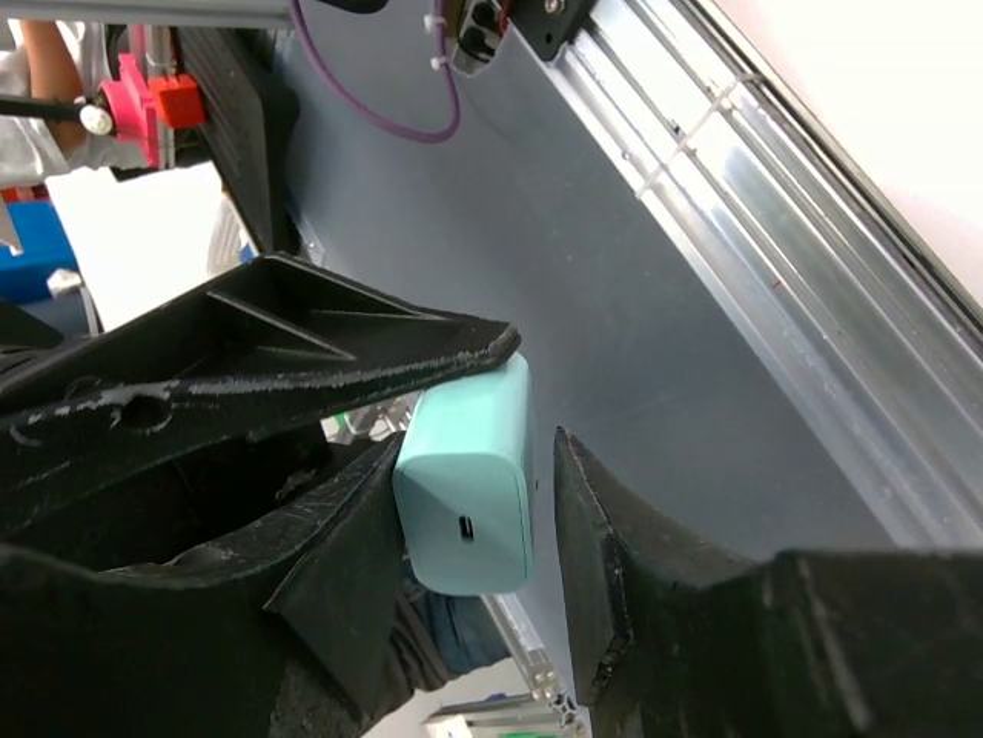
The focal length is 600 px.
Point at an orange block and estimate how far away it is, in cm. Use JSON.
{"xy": [178, 103], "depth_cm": 94.5}
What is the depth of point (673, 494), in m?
0.428
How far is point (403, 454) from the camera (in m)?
0.123
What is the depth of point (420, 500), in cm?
12.7
